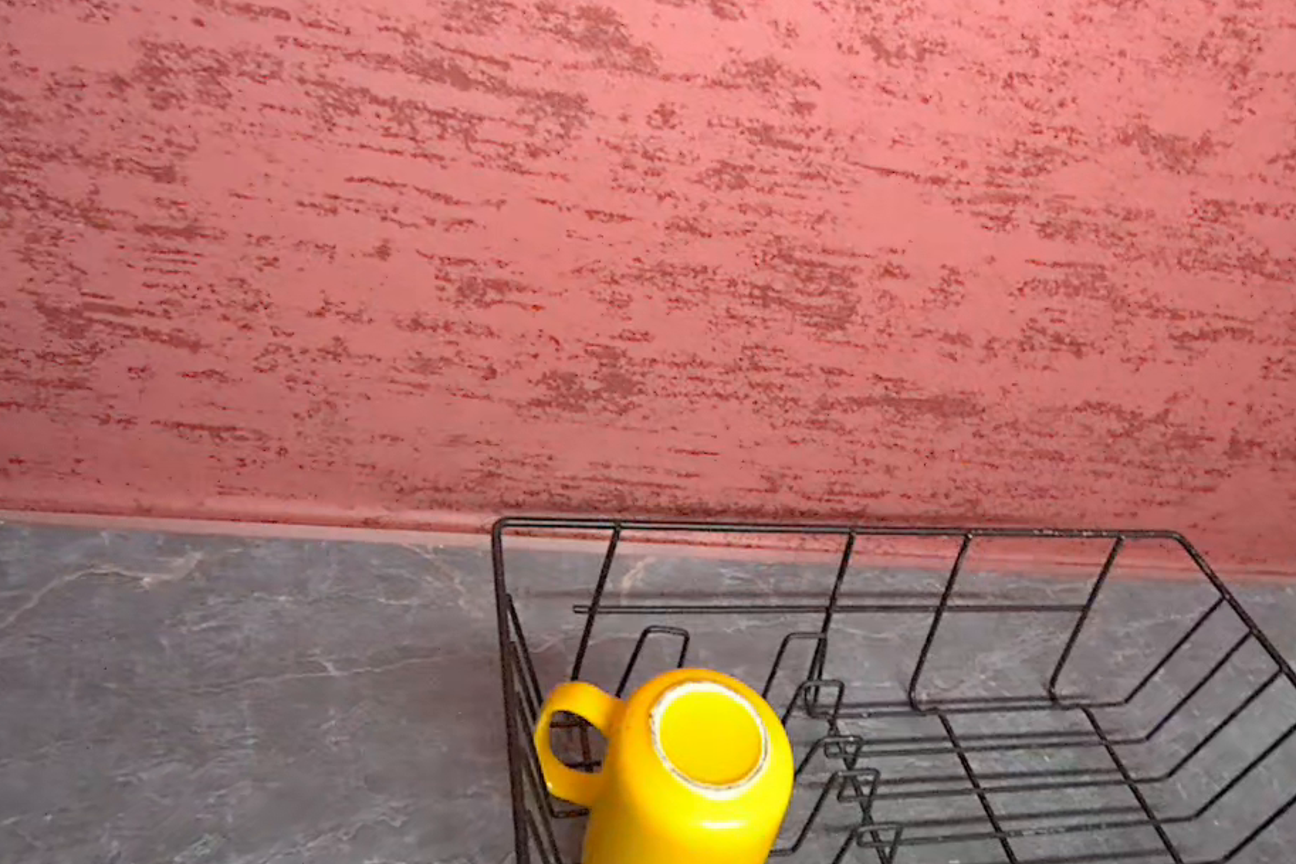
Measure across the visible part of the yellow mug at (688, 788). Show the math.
Actual size: about 9.1 cm
Opposite edges: (586, 828), (790, 749)
Size in pixels = sqrt((790 - 586)^2 + (828 - 749)^2) = 219 px
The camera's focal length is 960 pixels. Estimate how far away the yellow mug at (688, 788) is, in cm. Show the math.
Distance = focal length * actual size / size in pixels = 960 * 9.1 / 219 = 39.9 cm
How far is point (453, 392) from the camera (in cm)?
58.7
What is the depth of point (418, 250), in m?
0.529
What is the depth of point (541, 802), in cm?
48.7
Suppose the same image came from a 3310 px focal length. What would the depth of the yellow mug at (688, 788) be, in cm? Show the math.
Distance = focal length * actual size / size in pixels = 3310 * 9.1 / 219 = 137.5 cm
